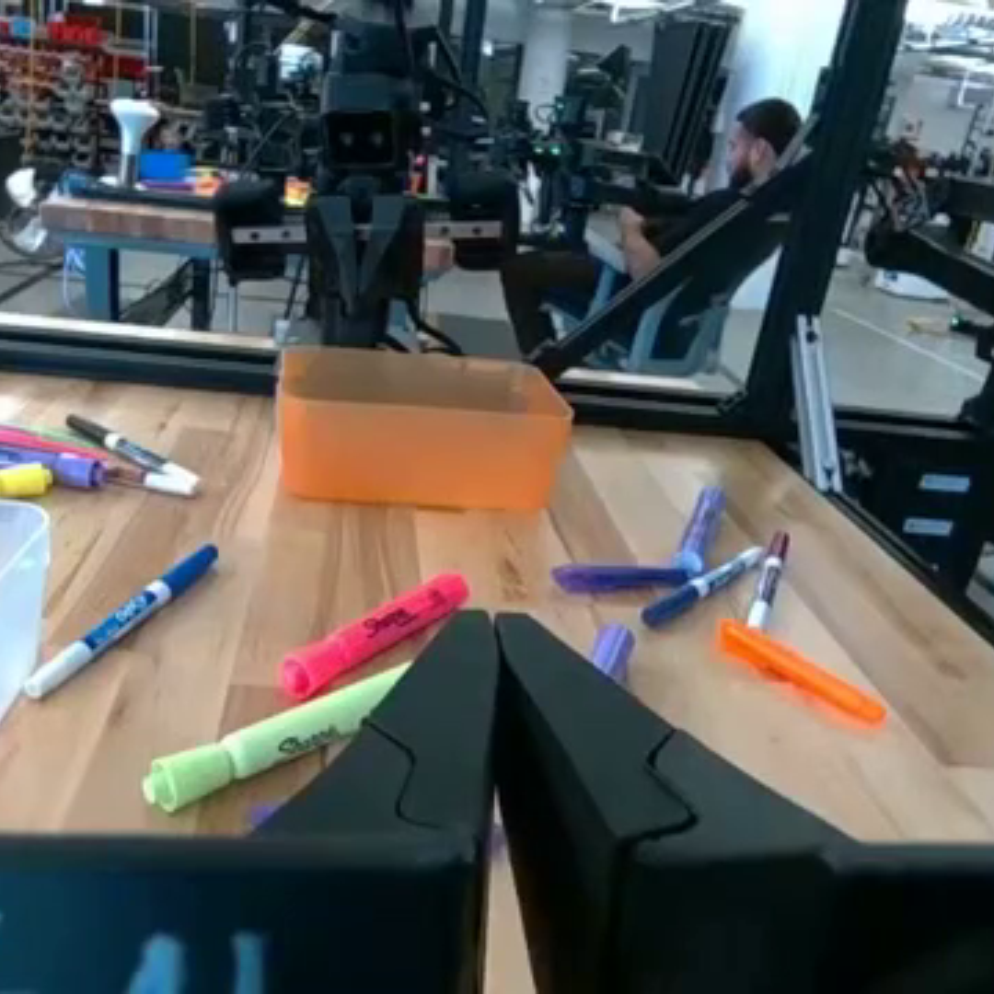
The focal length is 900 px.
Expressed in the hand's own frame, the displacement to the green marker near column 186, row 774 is 9.4 cm left, 14.0 cm down and 16.5 cm forward.
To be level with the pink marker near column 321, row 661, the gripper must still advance 23.8 cm.
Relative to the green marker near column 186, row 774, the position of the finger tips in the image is higher.
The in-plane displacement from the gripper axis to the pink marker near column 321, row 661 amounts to 5.4 cm left and 13.6 cm down.
